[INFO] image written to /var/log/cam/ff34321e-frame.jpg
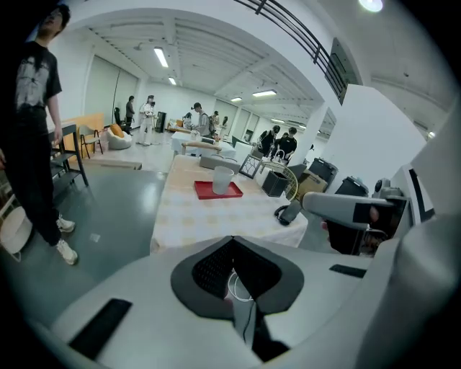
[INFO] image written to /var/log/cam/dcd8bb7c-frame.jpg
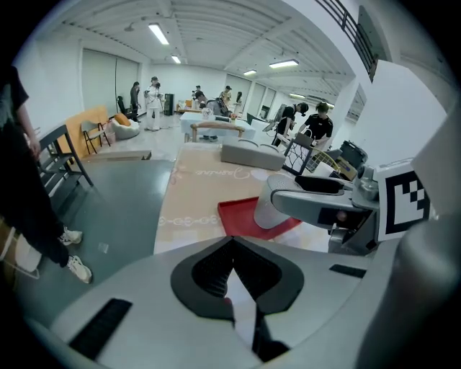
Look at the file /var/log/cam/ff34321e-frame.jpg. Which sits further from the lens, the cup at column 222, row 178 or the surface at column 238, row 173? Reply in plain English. Depth comparison of the surface at column 238, row 173 and the cup at column 222, row 178: the farther is the surface at column 238, row 173.
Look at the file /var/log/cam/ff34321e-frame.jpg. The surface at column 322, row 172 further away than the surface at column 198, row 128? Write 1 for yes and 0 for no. 0
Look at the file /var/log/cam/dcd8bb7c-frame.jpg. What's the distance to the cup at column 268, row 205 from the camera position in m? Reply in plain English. The distance from the camera to the cup at column 268, row 205 is 0.17 m.
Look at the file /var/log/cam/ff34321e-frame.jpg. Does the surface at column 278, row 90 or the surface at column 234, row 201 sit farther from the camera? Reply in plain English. Of the surface at column 278, row 90 and the surface at column 234, row 201, the one farther from the camera is the surface at column 278, row 90.
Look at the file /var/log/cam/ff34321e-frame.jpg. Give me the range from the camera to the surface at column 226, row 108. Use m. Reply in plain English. The camera is separated from the surface at column 226, row 108 by 4.98 m.
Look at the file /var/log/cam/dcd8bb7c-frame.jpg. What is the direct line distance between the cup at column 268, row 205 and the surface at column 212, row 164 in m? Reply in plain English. Measured point to point, the cup at column 268, row 205 and the surface at column 212, row 164 are 0.24 m apart.
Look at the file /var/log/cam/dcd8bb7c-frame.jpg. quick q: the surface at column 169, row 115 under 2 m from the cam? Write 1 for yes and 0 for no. 0
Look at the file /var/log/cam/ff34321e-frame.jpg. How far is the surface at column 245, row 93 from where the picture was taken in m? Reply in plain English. The range from the camera to the surface at column 245, row 93 is 3.97 m.
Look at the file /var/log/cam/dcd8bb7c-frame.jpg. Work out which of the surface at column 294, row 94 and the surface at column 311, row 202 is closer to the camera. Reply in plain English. Of the surface at column 311, row 202 and the surface at column 294, row 94, the one nearer the lens is the surface at column 311, row 202.
